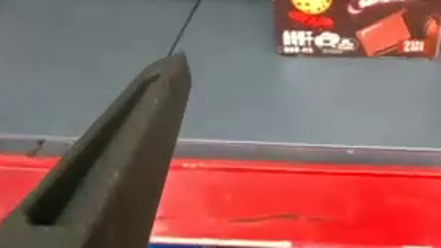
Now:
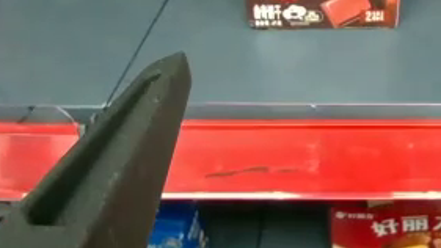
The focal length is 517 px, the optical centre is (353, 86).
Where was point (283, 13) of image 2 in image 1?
[315, 40]
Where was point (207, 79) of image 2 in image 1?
[233, 113]
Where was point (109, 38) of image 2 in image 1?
[127, 61]
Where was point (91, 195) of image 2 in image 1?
on the gripper
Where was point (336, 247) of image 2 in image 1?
out of view
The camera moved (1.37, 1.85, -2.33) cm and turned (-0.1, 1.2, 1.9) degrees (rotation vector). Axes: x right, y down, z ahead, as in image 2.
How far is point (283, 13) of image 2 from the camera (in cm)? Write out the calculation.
Same point in image 1: (315, 40)
Lens distortion: small
With the camera's turn undone = (315, 40) rotated by (0.1, -1.2, -1.9) degrees = (303, 40)
Disparity in y = 40 - 13 = 27 px
Pixels from centre = 40 - 86 = -46 px
Depth = (focal length · move down - pixels from centre · move ahead) / disparity = (517 · 1.85 - (-46) · (-2.33)) / 27 = (956.45 - 107.18) / 27 = 849.27 / 27 = 31.5 cm
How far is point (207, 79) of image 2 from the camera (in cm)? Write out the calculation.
Same point in image 1: (233, 113)
Lens distortion: small
With the camera's turn undone = (233, 113) rotated by (0.1, -1.2, -1.9) degrees = (222, 116)
Disparity in y = 116 - 79 = 37 px
Pixels from centre = 116 - 86 = 30 px
Depth = (focal length · move down - pixels from centre · move ahead) / disparity = (517 · 1.85 - 30 · (-2.33)) / 37 = (956.45 - (-69.9)) / 37 = 1026.35 / 37 = 27.7 cm
